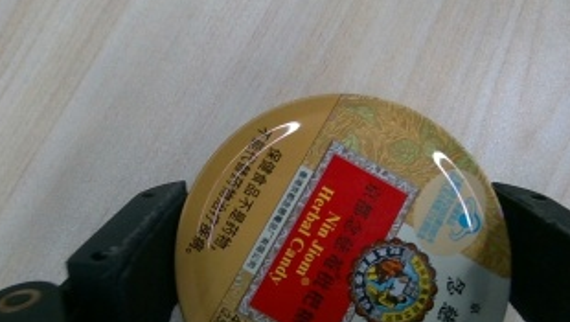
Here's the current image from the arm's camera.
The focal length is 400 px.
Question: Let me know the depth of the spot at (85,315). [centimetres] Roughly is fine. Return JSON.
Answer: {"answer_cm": 6}

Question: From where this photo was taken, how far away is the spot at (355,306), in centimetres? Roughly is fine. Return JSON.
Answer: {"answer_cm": 7}

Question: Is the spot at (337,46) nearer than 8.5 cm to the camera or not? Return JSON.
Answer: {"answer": false}

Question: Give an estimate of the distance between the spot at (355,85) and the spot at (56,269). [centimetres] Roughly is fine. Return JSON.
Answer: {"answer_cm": 10}

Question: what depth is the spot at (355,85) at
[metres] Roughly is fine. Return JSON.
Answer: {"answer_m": 0.12}

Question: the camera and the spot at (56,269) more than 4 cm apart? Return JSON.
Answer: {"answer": true}

